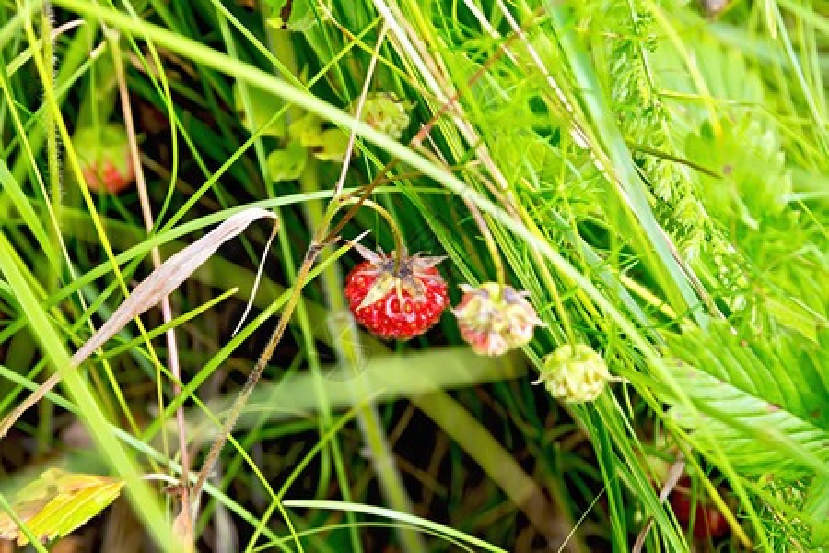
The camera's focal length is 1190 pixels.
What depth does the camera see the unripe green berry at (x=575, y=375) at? 6.2 inches
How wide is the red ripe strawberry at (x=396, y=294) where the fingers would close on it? 0.5 inches
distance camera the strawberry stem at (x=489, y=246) 5.8 inches
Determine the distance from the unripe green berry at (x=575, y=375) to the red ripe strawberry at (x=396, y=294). 1.3 inches
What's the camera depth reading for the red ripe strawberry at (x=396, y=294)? 7.0 inches
